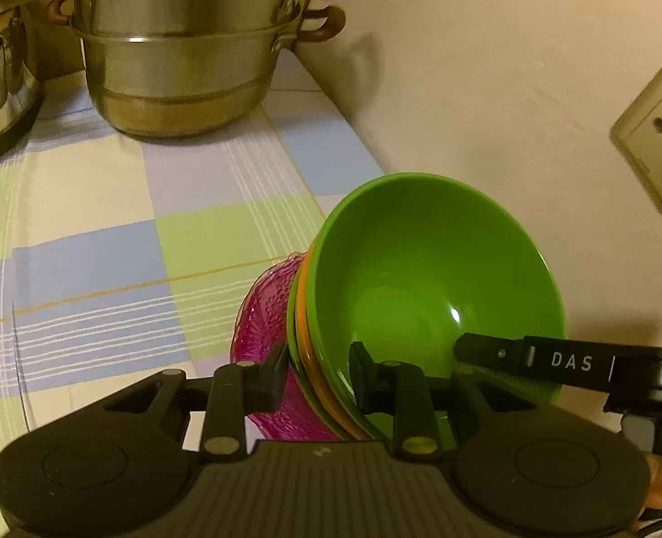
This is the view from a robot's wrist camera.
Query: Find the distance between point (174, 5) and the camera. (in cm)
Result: Around 21.1 centimeters.
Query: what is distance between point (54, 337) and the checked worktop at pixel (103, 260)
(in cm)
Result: Around 8.9 centimeters.
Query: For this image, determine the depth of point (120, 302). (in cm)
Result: Around 25.6 centimeters.
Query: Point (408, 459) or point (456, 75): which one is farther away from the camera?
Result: Point (456, 75).
